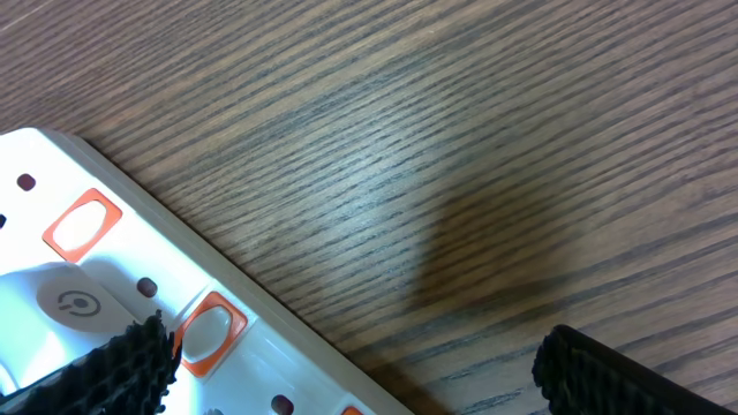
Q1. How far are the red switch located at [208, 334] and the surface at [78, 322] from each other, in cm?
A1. The distance is about 3.4 cm.

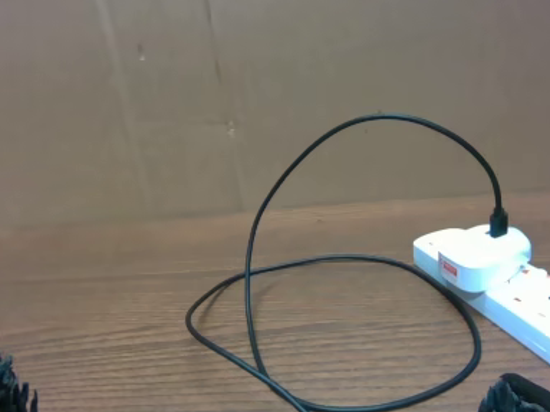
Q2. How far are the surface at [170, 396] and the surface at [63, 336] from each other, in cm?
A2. The distance is about 15.5 cm.

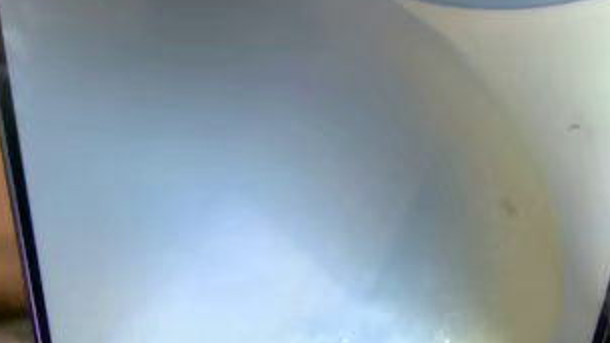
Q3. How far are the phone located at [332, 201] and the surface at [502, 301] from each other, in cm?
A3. The distance is about 2.6 cm.

